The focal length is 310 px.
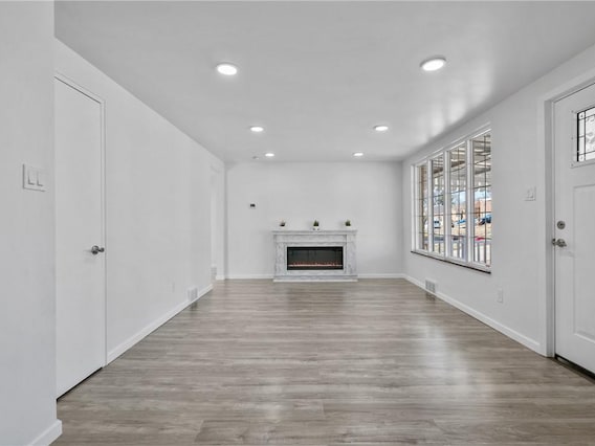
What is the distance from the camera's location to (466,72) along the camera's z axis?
254cm

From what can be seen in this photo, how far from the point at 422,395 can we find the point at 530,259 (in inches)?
67.9

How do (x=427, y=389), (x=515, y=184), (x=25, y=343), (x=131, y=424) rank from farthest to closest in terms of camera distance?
1. (x=515, y=184)
2. (x=427, y=389)
3. (x=131, y=424)
4. (x=25, y=343)

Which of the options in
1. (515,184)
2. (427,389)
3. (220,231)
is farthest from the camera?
(220,231)

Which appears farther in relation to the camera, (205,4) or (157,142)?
(157,142)

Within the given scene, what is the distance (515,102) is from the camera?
3.01 metres

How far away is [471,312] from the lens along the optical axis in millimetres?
3762

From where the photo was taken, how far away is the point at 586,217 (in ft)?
7.63

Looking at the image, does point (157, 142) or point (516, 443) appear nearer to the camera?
point (516, 443)

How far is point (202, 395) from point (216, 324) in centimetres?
150

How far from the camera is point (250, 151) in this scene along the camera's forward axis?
211 inches

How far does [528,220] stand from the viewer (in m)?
2.87

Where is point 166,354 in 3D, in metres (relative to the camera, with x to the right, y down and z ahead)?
(-1.15, 1.15, 2.75)

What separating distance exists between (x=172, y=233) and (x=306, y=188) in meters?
3.25

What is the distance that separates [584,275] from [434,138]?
282 centimetres

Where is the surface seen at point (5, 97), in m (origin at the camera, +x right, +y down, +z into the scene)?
(-1.28, -0.55, 1.39)

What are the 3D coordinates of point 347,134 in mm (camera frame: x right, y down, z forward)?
(701, -1240, 4375)

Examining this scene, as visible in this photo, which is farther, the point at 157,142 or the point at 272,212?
the point at 272,212

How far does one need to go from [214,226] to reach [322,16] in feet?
18.1

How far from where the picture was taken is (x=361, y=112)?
346cm

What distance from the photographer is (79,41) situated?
2076mm

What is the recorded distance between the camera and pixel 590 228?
2297mm

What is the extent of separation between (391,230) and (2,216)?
6030mm
